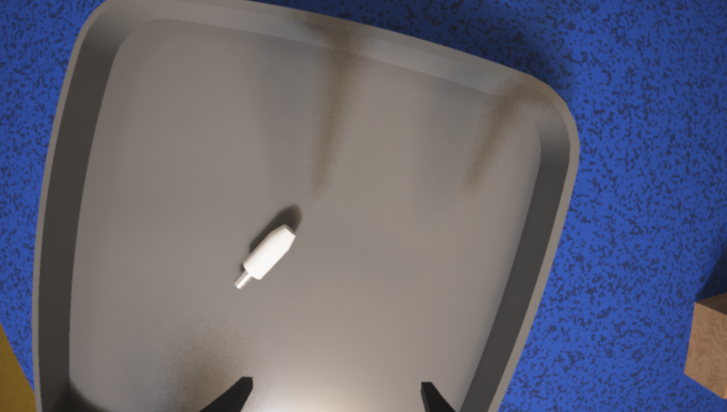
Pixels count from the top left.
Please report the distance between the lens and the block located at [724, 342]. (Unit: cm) It's roughly 17.1 cm from the lens.
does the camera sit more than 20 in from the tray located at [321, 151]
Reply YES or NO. NO.
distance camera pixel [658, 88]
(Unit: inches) Roughly 7.6 in.
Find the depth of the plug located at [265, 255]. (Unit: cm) Approximately 18.1 cm.
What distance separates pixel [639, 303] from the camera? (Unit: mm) I'd say 201 mm.
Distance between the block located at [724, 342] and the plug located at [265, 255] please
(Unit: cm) Roughly 26.3 cm in a straight line.
